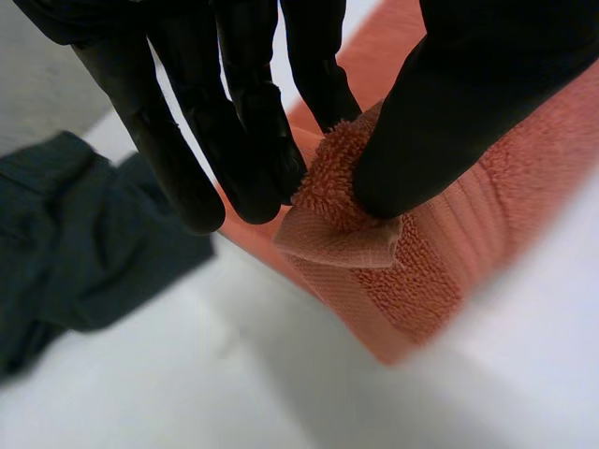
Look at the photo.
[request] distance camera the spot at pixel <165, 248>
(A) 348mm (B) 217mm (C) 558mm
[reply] A
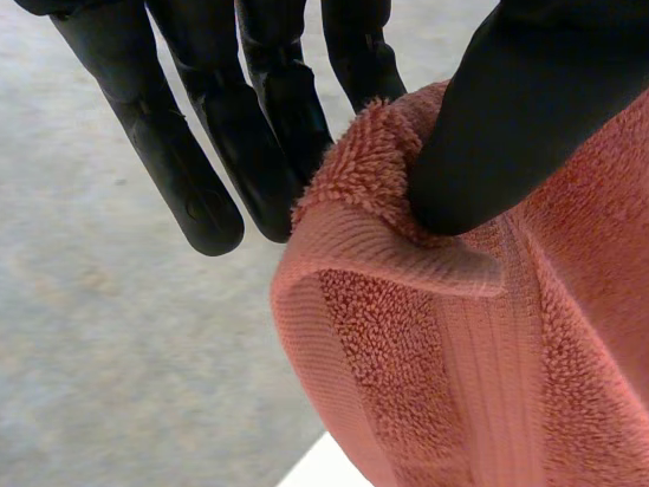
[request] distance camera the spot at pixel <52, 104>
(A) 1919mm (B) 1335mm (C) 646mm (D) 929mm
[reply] C
